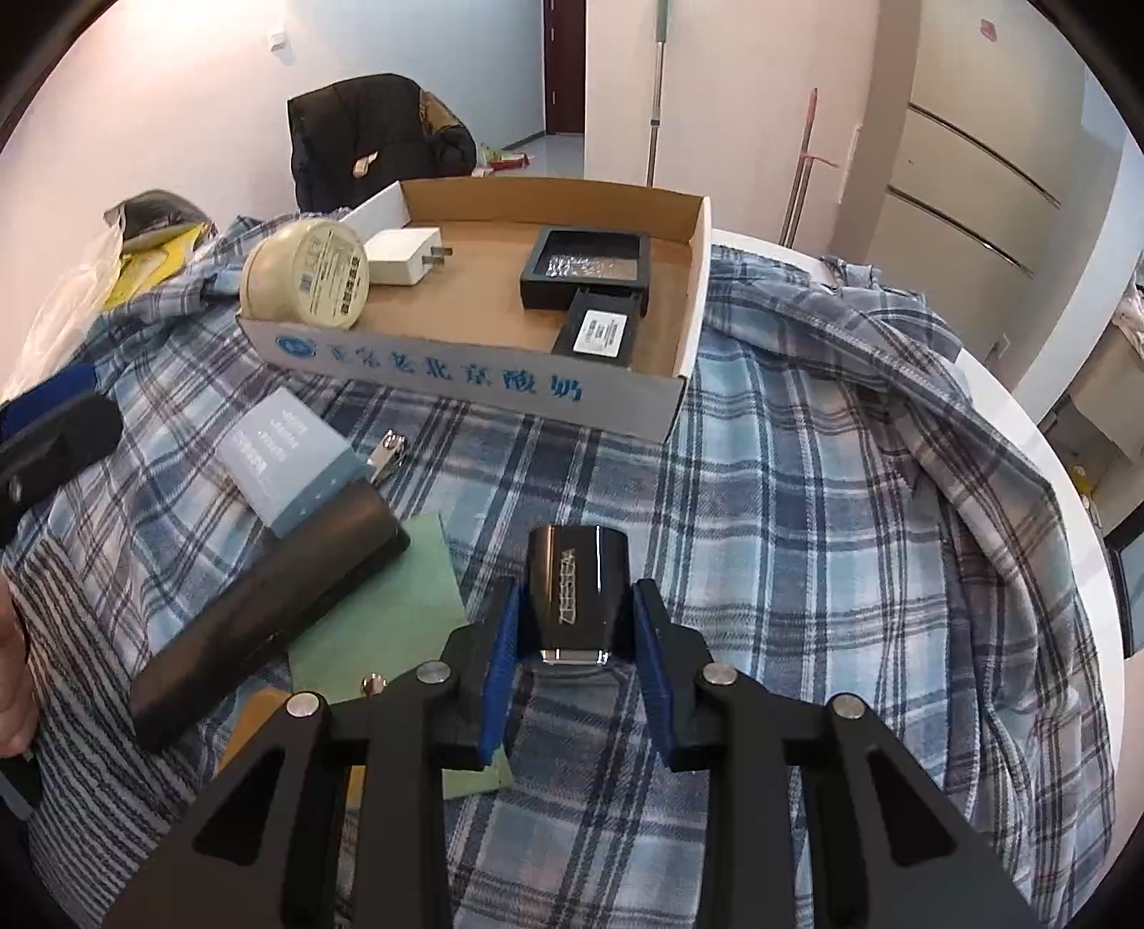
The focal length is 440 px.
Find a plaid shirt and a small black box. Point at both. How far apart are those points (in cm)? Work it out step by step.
Plaid shirt: at (821, 500), depth ≈ 16.5 cm
Small black box: at (600, 331), depth ≈ 19.2 cm
Difference in the image plane ≈ 12.0 cm
Depth difference = 19.2 - 16.5 = 2.7 cm
Straight-line distance = sqrt(difference in the image plane^2 + depth difference^2) = sqrt(12.0^2 + 2.7^2) = 12.3 cm
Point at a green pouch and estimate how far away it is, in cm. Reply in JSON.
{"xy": [386, 614], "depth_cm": 12.9}
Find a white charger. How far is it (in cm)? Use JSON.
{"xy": [403, 256], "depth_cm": 23.5}
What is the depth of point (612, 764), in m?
0.111
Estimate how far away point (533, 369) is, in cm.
16.2
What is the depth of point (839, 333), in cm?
17.7
